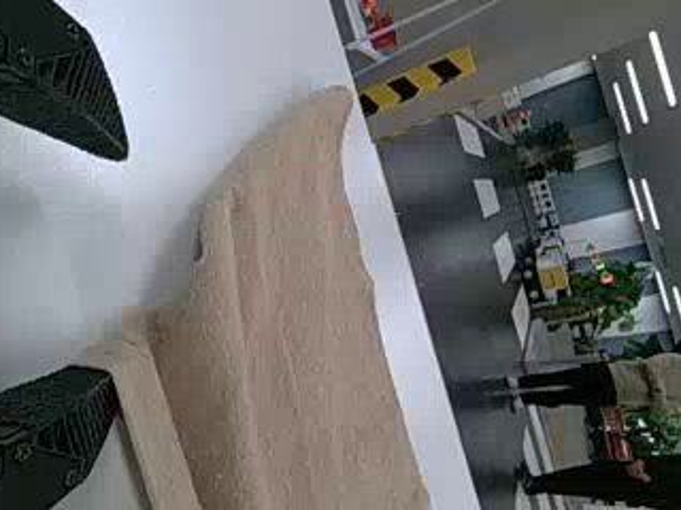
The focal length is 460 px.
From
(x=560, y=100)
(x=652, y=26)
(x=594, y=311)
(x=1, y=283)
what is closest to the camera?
(x=1, y=283)

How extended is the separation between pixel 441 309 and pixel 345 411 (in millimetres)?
3395

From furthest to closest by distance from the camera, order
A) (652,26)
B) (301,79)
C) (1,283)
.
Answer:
(652,26), (301,79), (1,283)

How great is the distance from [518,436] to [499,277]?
2.135 m

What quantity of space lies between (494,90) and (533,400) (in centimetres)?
357.3

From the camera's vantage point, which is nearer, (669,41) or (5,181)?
(5,181)

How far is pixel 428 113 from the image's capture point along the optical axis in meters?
2.570

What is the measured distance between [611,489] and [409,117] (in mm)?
3657

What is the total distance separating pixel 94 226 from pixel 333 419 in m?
0.193

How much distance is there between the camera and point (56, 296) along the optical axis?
0.186 meters

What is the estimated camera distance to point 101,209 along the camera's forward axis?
8.49 inches

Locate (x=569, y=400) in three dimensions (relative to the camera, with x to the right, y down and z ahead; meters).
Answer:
(2.224, 1.427, 4.698)

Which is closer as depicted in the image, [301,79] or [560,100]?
[301,79]

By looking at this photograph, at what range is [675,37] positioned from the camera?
20.679 feet

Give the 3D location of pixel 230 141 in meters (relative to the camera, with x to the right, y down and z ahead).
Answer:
(-0.078, -0.081, 0.321)

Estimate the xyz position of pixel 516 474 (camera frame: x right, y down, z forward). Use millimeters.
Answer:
(1602, 2027, 4373)

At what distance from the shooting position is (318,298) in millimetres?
321

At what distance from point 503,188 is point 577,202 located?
603.4 centimetres

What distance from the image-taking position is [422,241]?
3608 millimetres

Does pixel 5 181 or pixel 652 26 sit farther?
pixel 652 26

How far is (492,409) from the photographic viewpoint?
4.254 metres

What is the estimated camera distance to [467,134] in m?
7.179

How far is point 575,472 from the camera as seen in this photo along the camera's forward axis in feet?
14.066
